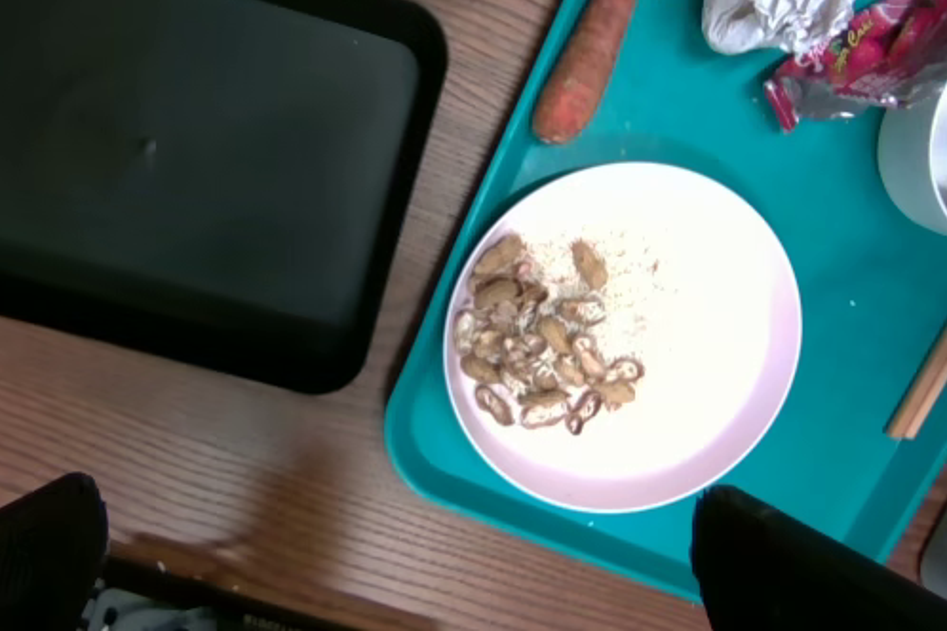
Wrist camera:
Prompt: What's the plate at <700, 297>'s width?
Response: 18.9cm

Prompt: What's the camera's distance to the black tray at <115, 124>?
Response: 30.6cm

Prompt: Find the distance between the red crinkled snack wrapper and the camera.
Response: 29.1cm

